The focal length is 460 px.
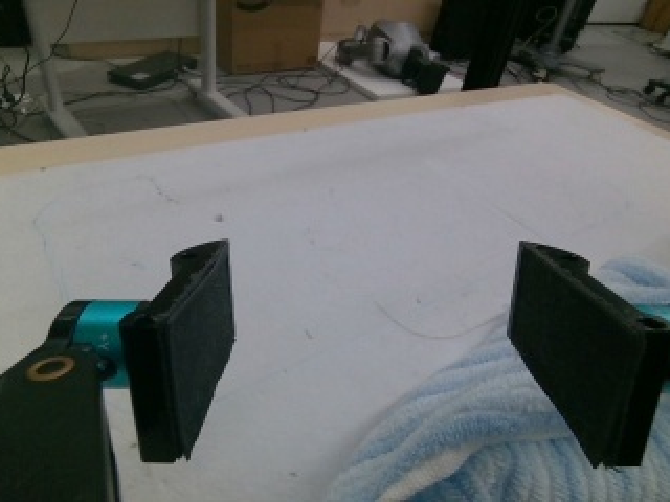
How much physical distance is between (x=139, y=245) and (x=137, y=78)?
200.1 cm

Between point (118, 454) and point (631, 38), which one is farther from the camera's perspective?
point (631, 38)

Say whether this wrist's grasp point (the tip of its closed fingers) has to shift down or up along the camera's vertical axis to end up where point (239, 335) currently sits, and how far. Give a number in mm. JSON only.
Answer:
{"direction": "down", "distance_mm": 32}

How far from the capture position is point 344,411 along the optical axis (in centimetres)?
18.7

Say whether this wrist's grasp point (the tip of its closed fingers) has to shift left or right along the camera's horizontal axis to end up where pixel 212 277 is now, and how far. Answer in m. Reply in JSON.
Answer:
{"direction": "left", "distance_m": 0.031}

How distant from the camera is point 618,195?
38.4 cm

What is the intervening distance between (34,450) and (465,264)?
254 mm

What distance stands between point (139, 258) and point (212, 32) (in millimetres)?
1791

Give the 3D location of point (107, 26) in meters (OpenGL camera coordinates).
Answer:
(-0.800, 0.792, -1.576)

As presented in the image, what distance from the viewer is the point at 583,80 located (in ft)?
9.896

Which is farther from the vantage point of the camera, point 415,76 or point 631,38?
point 631,38

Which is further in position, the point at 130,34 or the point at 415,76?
the point at 415,76

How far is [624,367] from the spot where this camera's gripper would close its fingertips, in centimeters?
5.8

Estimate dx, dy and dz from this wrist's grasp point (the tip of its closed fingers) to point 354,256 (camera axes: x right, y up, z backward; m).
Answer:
(0.003, 0.004, -0.153)

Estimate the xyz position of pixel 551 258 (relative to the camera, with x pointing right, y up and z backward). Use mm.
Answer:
(44, -2, -94)

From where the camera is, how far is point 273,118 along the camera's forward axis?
0.425m

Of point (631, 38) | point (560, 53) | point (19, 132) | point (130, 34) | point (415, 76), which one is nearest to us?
point (19, 132)

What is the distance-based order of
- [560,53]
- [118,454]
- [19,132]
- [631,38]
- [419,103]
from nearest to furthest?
[118,454]
[419,103]
[19,132]
[560,53]
[631,38]

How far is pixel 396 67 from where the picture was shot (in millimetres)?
2404

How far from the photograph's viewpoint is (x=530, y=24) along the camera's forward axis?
3.119 metres

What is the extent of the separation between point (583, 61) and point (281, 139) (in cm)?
356.0

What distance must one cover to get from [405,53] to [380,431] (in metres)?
2.463

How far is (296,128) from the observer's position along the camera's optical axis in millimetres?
393

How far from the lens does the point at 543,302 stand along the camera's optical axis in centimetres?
9.3

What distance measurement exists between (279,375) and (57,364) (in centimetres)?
13.7

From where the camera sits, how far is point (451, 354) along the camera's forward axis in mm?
219

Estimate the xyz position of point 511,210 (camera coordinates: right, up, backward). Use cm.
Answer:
(13.0, 3.0, -33.6)
